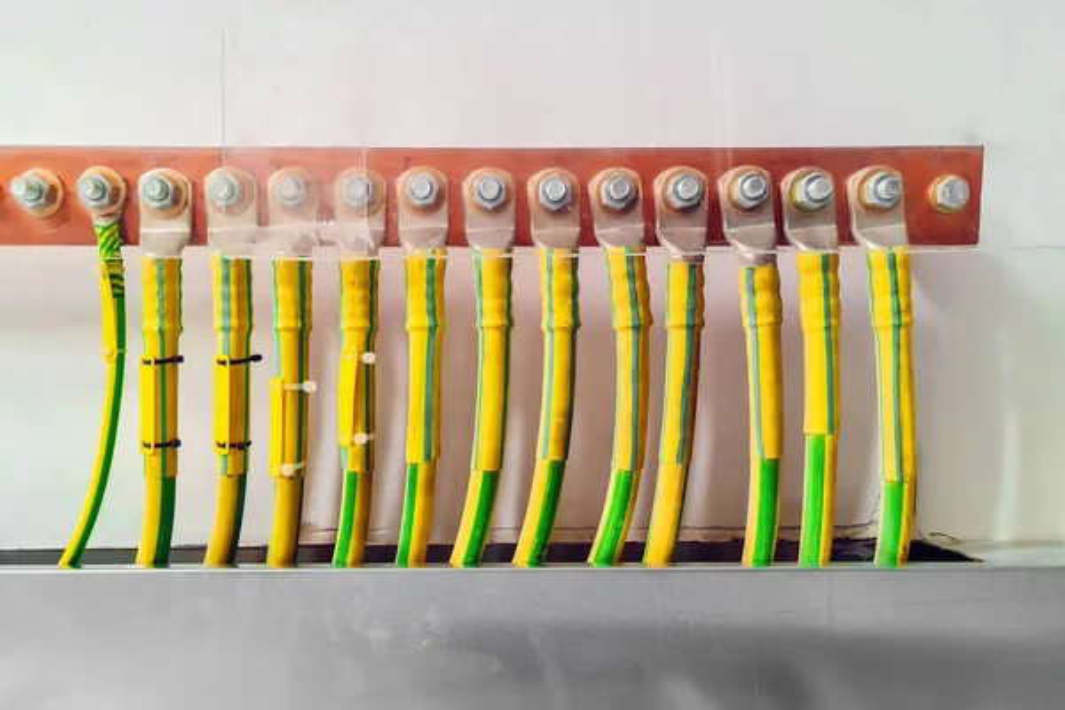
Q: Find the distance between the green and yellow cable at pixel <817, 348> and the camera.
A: I'd estimate 1.096 m.
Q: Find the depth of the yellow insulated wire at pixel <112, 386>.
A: It's 1.099 m away.
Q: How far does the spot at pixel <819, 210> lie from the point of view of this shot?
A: I'd say 1.110 m.
